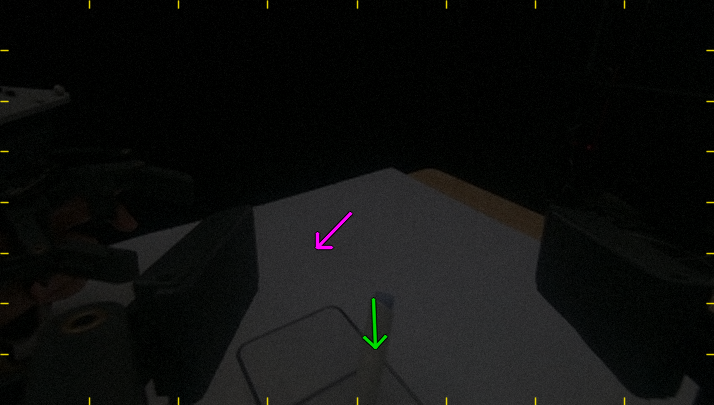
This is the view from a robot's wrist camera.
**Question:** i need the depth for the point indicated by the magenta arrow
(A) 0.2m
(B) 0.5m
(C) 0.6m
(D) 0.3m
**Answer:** (B) 0.5m

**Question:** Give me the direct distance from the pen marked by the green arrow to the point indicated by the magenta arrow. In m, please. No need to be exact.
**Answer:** 0.3m

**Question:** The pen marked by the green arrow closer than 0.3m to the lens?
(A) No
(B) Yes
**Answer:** (B) Yes

